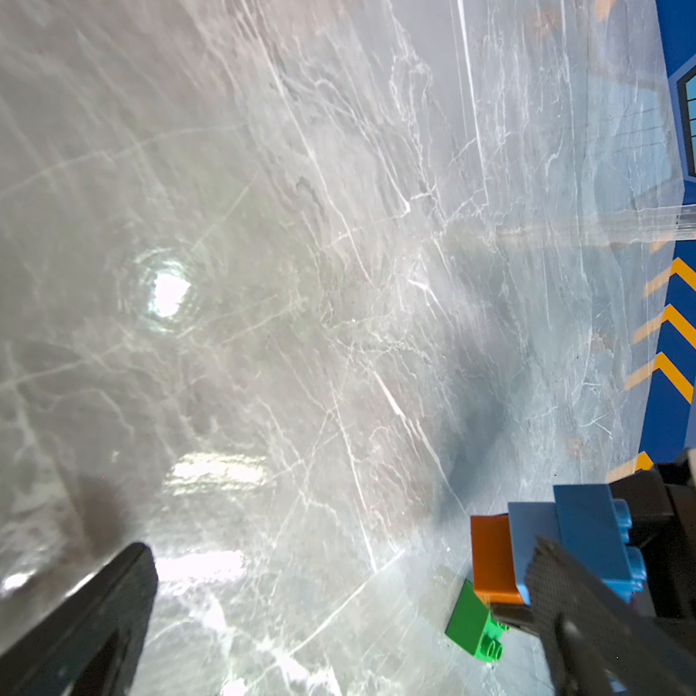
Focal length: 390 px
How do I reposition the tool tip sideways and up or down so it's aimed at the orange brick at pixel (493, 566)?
66 mm to the right, 74 mm down

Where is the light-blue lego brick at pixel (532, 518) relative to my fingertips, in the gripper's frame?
79 mm to the right, 48 mm down, 53 mm forward

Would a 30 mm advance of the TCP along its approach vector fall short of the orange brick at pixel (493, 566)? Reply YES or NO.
YES

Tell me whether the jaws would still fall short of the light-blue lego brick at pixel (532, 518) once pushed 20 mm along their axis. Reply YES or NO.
YES

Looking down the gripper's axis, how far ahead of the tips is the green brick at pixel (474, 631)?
approximately 67 mm

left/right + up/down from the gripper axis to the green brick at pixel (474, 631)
75 mm to the right, 153 mm down

